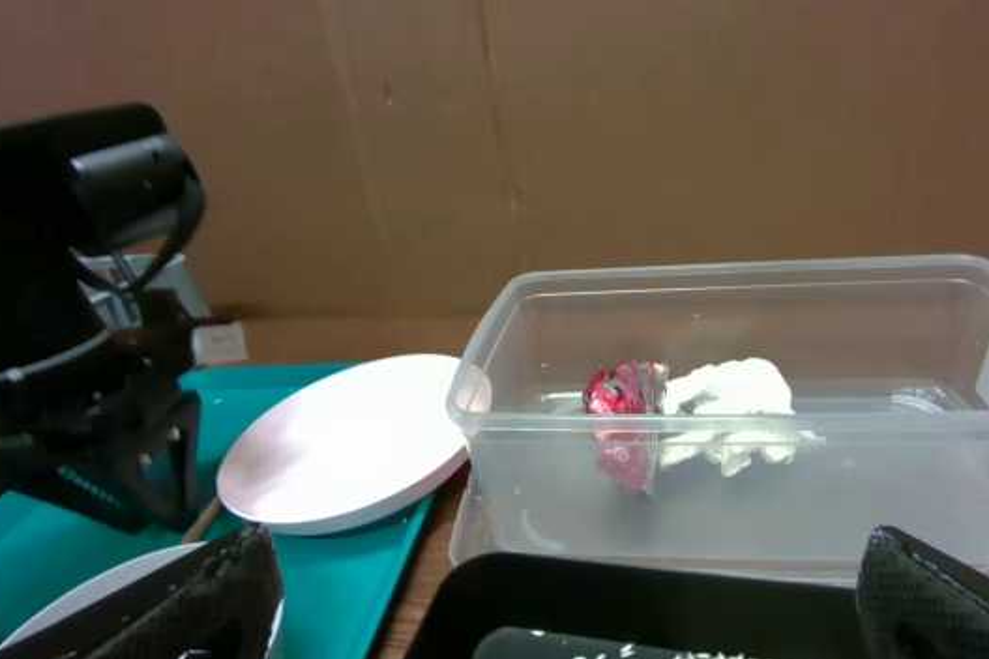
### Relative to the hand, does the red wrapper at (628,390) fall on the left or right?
Right.

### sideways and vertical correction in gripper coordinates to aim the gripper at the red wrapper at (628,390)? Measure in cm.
Right 3.9 centimeters and down 13.1 centimeters.

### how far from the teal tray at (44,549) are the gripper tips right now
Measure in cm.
Approx. 44.1 centimeters.

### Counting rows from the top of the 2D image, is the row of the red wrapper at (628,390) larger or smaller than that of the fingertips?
Smaller.

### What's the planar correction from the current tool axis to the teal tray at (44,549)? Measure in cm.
Left 32.7 centimeters and down 20.7 centimeters.

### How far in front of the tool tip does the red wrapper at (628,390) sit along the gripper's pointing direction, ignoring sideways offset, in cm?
Approx. 28.1 centimeters.

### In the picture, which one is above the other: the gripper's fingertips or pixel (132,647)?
The gripper's fingertips.

